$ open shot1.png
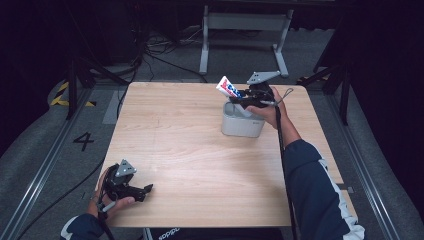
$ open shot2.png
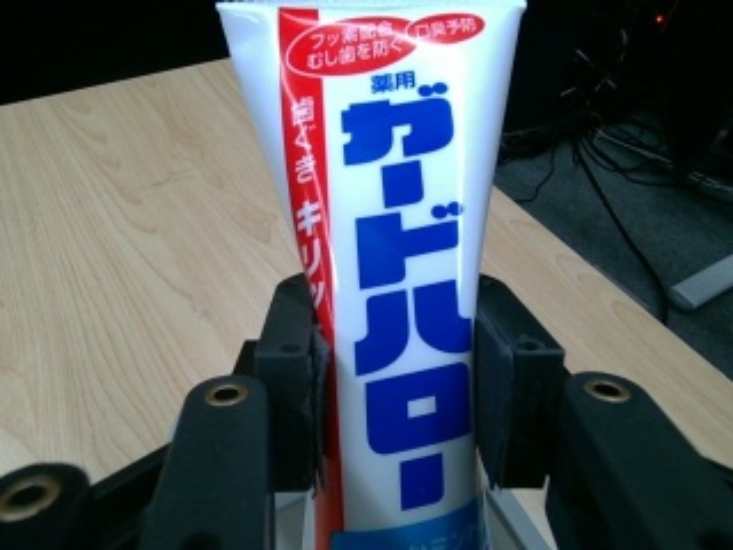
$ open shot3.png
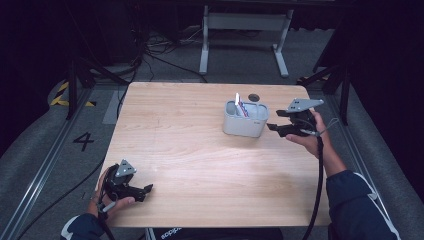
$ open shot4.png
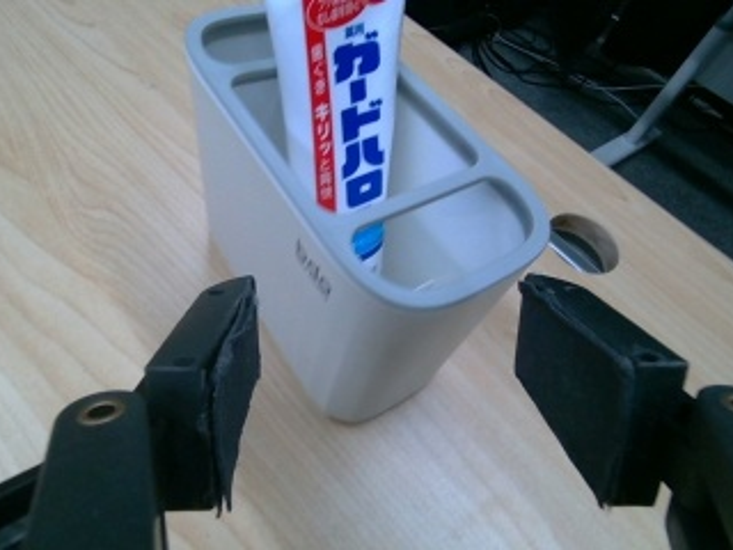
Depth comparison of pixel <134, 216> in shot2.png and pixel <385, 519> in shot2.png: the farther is pixel <134, 216> in shot2.png.
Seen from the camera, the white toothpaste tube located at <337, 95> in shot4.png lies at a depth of 17.4 cm.
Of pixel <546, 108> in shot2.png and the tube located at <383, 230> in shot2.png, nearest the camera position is the tube located at <383, 230> in shot2.png.
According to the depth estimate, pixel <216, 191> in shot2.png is 35.7 cm from the camera.
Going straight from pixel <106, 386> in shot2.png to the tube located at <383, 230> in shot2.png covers 23.0 cm.
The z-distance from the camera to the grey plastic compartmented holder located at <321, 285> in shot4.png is 15.8 cm.
